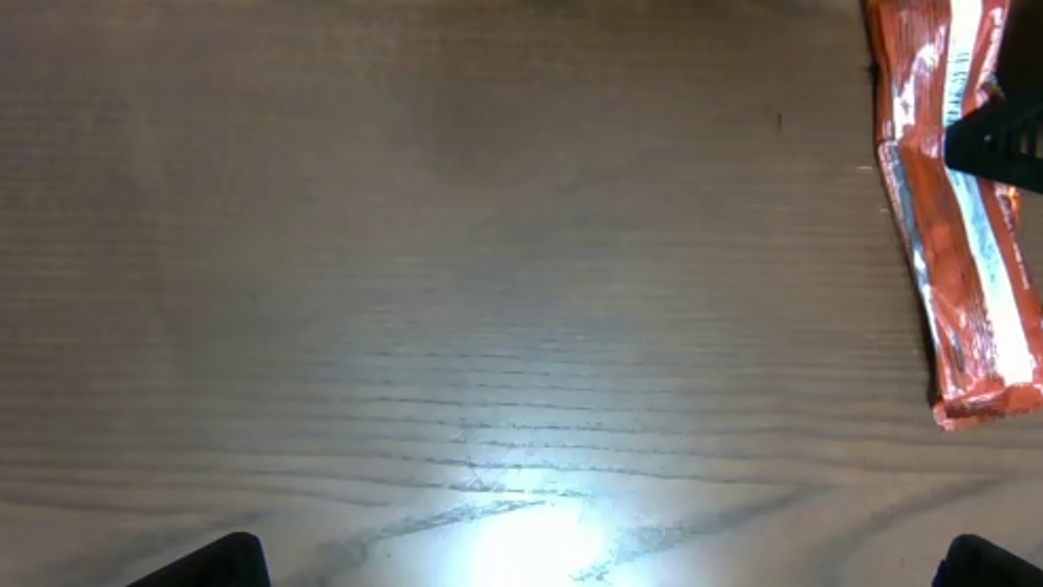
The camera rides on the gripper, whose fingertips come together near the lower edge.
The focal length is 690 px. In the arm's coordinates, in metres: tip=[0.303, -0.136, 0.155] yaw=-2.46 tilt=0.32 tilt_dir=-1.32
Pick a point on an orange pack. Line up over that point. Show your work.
Orange pack: pixel (938, 5)
Going straight down, the gripper lands at: (537, 346)
Offset right in the picture ≈ 0.143 m
Offset up in the picture ≈ 0.125 m
Picture right, in the arm's axes = (cos(yaw), sin(yaw)) = (cos(-2.46), sin(-2.46)) = (-0.777, -0.630)
Picture up, in the arm's axes = (-sin(yaw), cos(yaw)) = (0.630, -0.777)
Move = offset right · picture right + offset up · picture up = 0.143 · (-0.777, -0.630) + 0.125 · (0.630, -0.777) = (-0.032, -0.187) m
New position = tip + move = (0.303, -0.136) + (-0.032, -0.187) = (0.271, -0.323) m
Distance to move = √((-0.032)² + (-0.187)²) = 0.190 m
Already lined up (within 0.02 m)? 0.190 ≥ 0.02, so no
